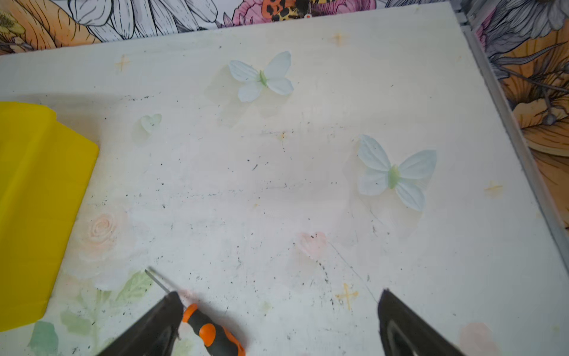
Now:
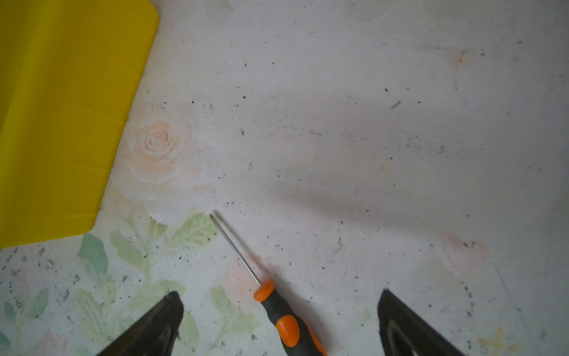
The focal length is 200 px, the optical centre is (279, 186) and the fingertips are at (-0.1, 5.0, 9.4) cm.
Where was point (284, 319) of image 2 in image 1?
[204, 327]
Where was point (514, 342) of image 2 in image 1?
[355, 289]
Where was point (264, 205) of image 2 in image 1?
[184, 251]
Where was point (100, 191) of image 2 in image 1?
[51, 280]
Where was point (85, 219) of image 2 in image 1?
[37, 306]
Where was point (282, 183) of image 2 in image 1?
[195, 232]
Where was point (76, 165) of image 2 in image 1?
[33, 261]
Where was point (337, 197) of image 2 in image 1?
[232, 231]
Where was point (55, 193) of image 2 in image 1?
[14, 286]
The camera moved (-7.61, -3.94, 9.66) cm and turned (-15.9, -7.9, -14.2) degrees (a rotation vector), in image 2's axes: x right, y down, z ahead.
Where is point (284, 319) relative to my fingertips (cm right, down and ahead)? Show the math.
In image 1: (204, 327)
Lens distortion: small
With the camera's turn undone = (204, 327) rotated by (15.9, 7.9, 14.2) degrees = (221, 237)
Disparity in y = 237 − 319 = -82 px
Pixels from centre = 237 − 186 = 51 px
Depth = (focal length × move down − pixels from centre × move ahead) / disparity = (200 × (-3.94) − 51 × 9.66) / (-82) = (-788 − 492.66) / (-82) = -1280.66 / (-82) = 15.6 cm
Right of the camera ≈ 0.4 cm
Down from the camera ≈ 9.8 cm
From the fingertips = (right, down, depth) − fingertips = (0.4, 9.8, 15.6) − (-0.1, 5.0, 9.4) = (0.5, 4.8, 6.2) cm
Between the fingers? no
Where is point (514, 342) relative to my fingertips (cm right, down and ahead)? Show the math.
In image 1: (355, 289)
Lens distortion: small
With the camera's turn undone = (355, 289) rotated by (15.9, 7.9, 14.2) degrees = (358, 247)
Disparity in x = 358 − 514 = -156 px
Pixels from centre = 358 − 279 = 79 px
Depth = (focal length × move right − pixels from centre × move ahead) / disparity = (200 × (-7.61) − 79 × 9.66) / (-156) = (-1522 − 763.14) / (-156) = -2285.14 / (-156) = 14.6 cm
Right of the camera ≈ 17.3 cm
Down from the camera ≈ 10.7 cm
From the fingertips = (right, down, depth) − fingertips = (17.3, 10.7, 14.6) − (-0.1, 5.0, 9.4) = (17.4, 5.7, 5.2) cm
Between the fingers? no
